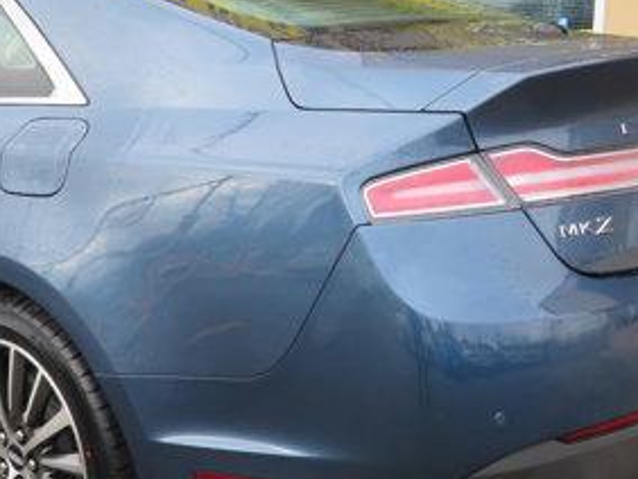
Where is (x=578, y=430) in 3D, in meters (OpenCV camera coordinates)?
(0.44, 0.33, 1.91)

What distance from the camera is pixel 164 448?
6.76 feet

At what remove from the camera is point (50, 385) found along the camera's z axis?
226cm

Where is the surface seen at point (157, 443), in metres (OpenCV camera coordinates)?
(-0.31, 0.40, 2.07)

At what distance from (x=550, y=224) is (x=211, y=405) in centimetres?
69

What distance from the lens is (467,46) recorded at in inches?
92.1

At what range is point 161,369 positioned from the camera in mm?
2028

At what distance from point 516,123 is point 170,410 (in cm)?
83

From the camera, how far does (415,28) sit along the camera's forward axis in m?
2.57

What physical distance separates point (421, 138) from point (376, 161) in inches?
3.5

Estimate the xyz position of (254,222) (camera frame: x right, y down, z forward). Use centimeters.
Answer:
(-12, -3, 194)

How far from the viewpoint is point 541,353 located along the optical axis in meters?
1.86

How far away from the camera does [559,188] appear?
196 centimetres

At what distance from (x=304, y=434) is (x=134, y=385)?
0.36 metres

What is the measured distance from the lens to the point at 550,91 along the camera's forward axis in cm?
199

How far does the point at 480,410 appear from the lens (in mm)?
1829

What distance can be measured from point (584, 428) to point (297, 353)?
50 centimetres

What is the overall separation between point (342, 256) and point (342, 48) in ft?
1.72
